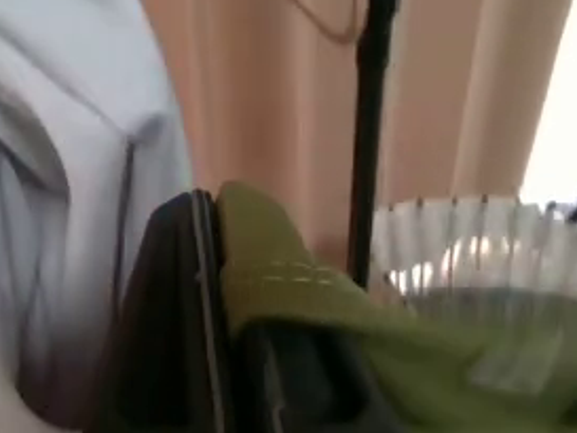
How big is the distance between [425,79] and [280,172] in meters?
0.255

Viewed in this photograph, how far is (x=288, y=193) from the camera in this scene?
91.3cm

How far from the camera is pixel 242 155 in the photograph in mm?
826

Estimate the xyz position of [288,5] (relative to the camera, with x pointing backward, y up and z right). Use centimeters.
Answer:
(-76.6, 22.9, -0.3)

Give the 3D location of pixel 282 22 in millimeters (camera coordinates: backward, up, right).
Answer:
(-770, 212, -10)

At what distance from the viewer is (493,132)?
1.197 metres

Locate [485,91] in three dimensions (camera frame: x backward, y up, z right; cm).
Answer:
(-111.7, 18.7, 28.9)

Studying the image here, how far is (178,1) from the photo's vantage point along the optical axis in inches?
26.33

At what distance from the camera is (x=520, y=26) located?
110.0 cm

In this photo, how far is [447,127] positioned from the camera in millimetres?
1081

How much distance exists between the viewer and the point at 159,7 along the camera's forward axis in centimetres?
66.5

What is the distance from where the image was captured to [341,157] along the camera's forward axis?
0.944 m

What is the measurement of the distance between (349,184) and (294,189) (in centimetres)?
10.0

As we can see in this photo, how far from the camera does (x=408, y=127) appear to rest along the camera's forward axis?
101.0cm
